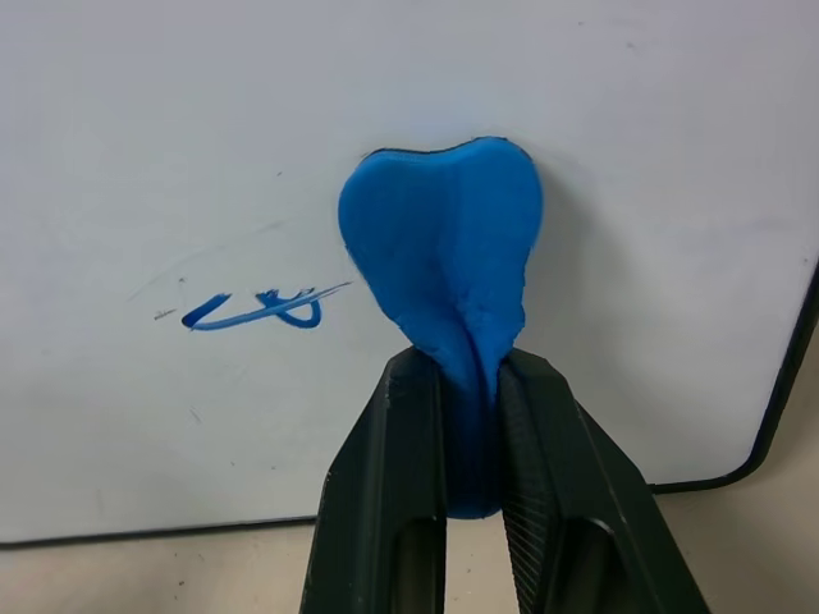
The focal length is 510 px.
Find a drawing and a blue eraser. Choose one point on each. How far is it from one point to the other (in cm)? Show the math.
Drawing: at (274, 306), depth ≈ 12.1 cm
Blue eraser: at (439, 224), depth ≈ 8.9 cm
Difference in the image plane ≈ 4.0 cm
Depth difference = 12.1 − 8.9 = 3.2 cm
Straight-line distance = √(difference in the image plane² + depth difference²) = √(4.0² + 3.2²) = 5.1 cm
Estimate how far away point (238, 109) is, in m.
0.098
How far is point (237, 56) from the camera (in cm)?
9.3
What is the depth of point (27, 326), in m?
0.125
